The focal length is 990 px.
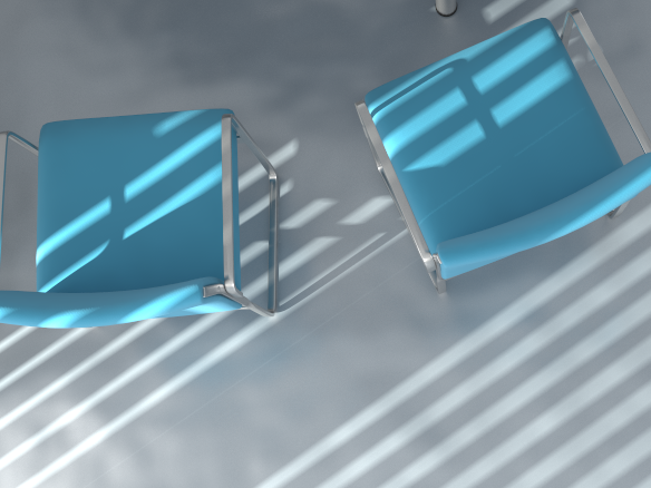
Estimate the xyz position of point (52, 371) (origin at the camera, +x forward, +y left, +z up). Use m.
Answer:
(2.70, 0.72, -0.34)

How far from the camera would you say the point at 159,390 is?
8.70ft

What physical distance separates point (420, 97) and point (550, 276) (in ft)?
2.06

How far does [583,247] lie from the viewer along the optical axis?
2561mm

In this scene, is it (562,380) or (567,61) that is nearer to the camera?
(567,61)

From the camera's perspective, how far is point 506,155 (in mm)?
2230

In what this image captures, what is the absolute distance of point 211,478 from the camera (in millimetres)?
2592

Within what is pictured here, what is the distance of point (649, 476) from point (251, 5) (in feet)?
5.45

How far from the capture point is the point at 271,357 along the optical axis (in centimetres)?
263

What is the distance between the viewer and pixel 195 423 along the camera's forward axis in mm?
2624

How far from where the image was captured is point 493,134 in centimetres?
224

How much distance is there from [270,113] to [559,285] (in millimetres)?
919

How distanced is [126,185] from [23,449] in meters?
0.82

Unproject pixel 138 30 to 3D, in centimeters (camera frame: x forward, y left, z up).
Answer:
(286, 54, 62)

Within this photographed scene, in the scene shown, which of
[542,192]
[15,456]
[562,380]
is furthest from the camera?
[15,456]

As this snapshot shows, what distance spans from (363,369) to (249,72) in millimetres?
891

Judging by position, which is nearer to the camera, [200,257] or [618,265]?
[200,257]

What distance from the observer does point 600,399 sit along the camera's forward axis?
2485 mm

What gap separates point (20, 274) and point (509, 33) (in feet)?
4.84

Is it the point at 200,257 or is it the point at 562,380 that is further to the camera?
the point at 562,380

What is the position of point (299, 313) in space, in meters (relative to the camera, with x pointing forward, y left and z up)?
(2.64, 0.07, -0.18)

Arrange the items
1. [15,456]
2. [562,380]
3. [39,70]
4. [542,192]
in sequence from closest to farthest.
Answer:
[542,192] → [562,380] → [15,456] → [39,70]

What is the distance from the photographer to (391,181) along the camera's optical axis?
82.9 inches
